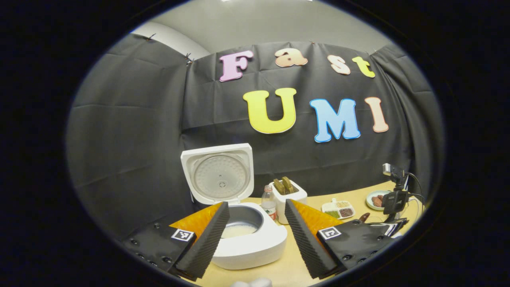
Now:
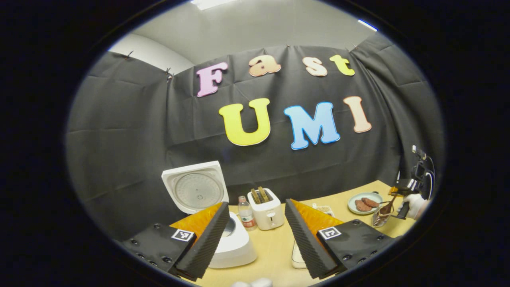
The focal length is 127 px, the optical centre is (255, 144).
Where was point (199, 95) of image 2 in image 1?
[222, 79]
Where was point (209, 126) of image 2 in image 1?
[230, 111]
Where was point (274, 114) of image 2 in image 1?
[299, 105]
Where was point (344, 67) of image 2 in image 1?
[365, 69]
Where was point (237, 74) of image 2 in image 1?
[263, 63]
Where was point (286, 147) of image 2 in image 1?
[309, 139]
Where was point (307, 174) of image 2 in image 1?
[327, 169]
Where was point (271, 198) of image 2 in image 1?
[297, 189]
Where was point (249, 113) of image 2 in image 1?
[275, 101]
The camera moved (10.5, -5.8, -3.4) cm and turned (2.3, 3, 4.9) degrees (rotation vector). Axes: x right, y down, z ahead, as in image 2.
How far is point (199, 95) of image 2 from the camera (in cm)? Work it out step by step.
Match in image 1: (222, 79)
Lens distortion: too large to triangulate
Estimated depth ≈ 91.4 cm
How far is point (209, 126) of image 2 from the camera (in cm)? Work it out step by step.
Match in image 1: (230, 111)
Lens distortion: too large to triangulate
Estimated depth ≈ 88.8 cm
